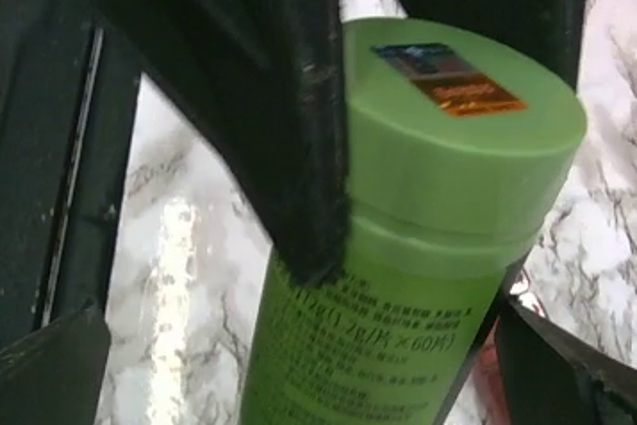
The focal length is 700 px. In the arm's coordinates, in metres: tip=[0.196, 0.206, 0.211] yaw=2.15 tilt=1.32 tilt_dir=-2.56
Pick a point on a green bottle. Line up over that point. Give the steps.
Green bottle: pixel (404, 286)
Spot straight below the gripper: (299, 326)
Gap right in the image: about 0.019 m
Gap up in the image: about -0.003 m
Image right, in the arm's axes = (cos(yaw), sin(yaw)) = (cos(2.15), sin(2.15)) = (-0.547, 0.837)
Image up, in the arm's axes = (-sin(yaw), cos(yaw)) = (-0.837, -0.547)
Move = gap right * image right + gap up * image up = 0.019 * (-0.547, 0.837) + (-0.003) * (-0.837, -0.547) = (-0.008, 0.018) m
New position = tip + move = (0.196, 0.206) + (-0.008, 0.018) = (0.188, 0.224) m
Length of the move = sqrt((-0.008)^2 + 0.018^2) = 0.01970 m
Lined up to begin with (within 0.02 m)? 0.01970 < 0.02, so yes
